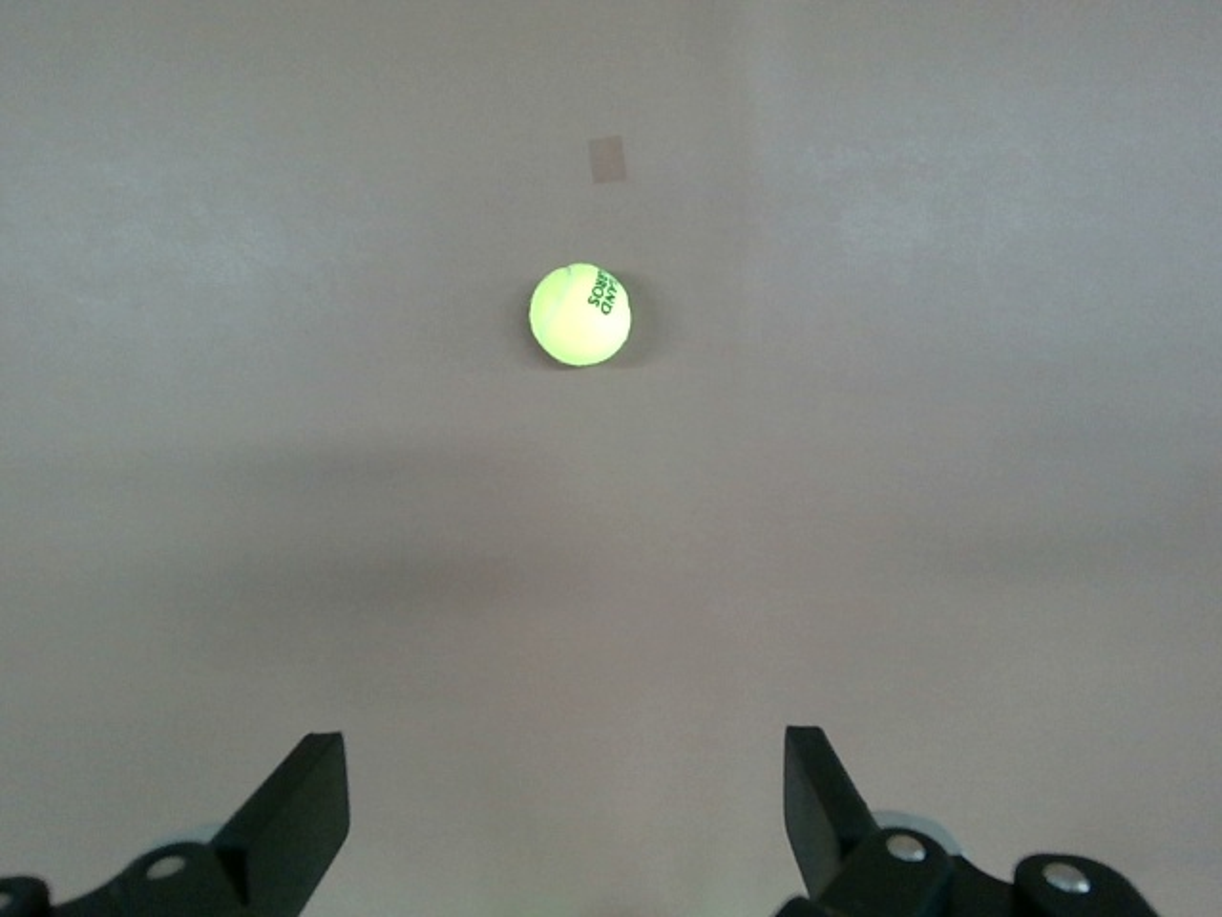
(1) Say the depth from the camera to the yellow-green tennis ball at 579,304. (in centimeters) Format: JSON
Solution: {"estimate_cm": 48.6}
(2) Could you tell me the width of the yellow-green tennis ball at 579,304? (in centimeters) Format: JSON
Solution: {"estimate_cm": 6.7}
